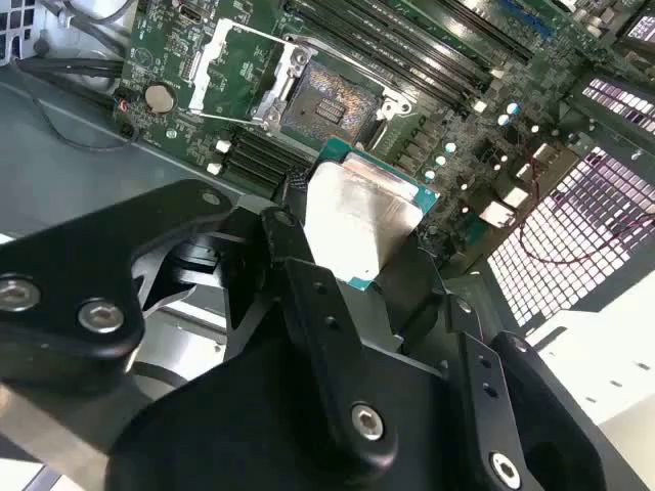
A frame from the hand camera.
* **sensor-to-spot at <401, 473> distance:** 63 mm.
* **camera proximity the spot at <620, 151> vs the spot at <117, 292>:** The spot at <117, 292>.
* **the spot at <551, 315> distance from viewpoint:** 235 mm.
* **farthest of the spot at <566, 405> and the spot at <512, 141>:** The spot at <512, 141>.
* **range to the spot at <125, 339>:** 60 mm.
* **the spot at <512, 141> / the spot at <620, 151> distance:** 73 mm.
